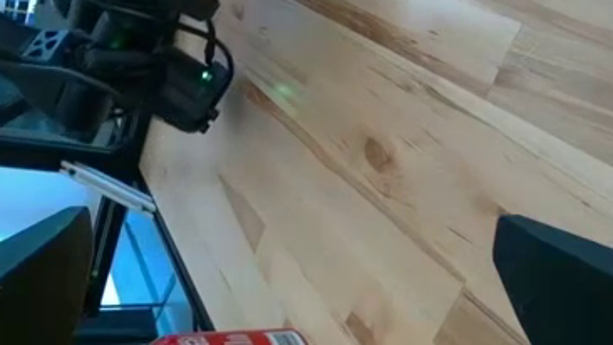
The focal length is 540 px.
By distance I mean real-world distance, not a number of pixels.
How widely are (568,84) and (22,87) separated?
0.388m

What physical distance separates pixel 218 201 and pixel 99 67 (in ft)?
0.650

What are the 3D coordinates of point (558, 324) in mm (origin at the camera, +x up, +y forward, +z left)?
(-25, 95, -41)

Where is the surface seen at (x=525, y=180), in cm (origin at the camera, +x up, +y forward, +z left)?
(-0.3, 28.4, -10.9)

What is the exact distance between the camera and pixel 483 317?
29.6cm

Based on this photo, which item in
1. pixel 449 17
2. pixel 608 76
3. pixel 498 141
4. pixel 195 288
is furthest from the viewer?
pixel 195 288

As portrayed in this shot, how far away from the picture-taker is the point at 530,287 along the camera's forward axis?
0.335ft

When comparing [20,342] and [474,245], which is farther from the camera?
[474,245]

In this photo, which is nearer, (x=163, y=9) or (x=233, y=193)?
(x=163, y=9)

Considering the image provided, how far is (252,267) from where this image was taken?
0.496 metres

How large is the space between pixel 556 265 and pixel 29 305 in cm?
8.4

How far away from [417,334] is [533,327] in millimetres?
241

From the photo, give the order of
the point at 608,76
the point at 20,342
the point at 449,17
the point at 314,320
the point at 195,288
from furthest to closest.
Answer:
the point at 195,288, the point at 314,320, the point at 449,17, the point at 608,76, the point at 20,342

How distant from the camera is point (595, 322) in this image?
0.287 feet

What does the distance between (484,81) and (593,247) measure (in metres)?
0.227

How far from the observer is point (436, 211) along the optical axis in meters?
0.328

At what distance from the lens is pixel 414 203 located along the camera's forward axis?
0.343m

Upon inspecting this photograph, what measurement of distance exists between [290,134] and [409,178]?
0.144m

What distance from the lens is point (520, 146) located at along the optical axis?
28.7 centimetres

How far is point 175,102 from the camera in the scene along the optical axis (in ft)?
1.615

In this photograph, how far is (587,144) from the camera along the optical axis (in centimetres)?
26.0

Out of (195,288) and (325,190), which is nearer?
(325,190)

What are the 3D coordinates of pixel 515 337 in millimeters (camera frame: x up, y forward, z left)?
(-81, 282, -101)
